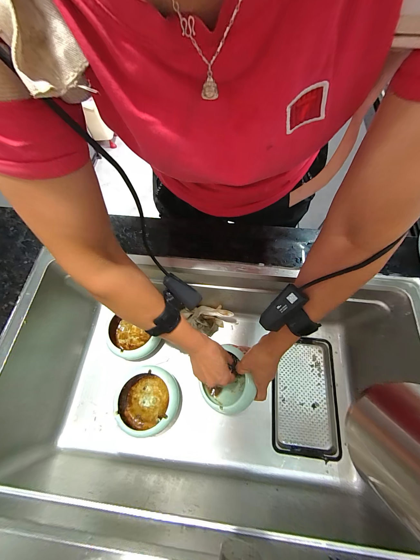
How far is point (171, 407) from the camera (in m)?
0.434
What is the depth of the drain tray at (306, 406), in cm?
49.6
